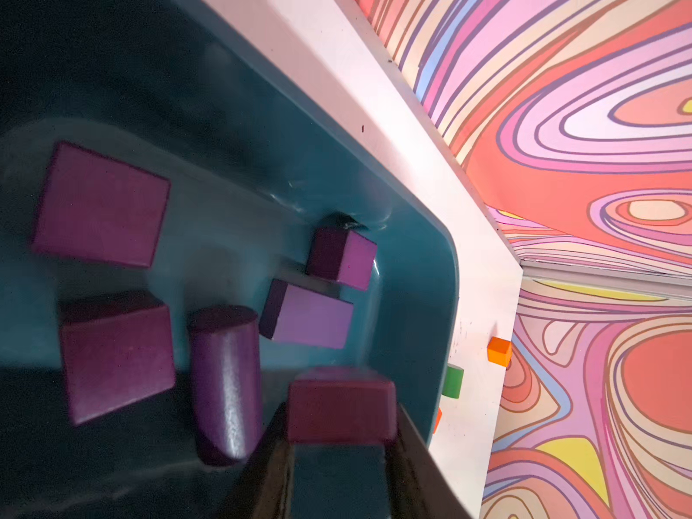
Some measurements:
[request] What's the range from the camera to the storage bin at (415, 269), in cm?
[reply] 21.5 centimeters, roughly.
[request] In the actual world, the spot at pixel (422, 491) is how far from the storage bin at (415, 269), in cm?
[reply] I get 16.2 centimeters.
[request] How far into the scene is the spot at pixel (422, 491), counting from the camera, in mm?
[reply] It's about 62 millimeters away.
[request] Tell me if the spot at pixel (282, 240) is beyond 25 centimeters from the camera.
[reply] No
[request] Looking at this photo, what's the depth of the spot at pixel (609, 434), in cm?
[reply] I'd say 54.1 centimeters.
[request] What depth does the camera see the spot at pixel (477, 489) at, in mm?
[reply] Roughly 541 millimeters.
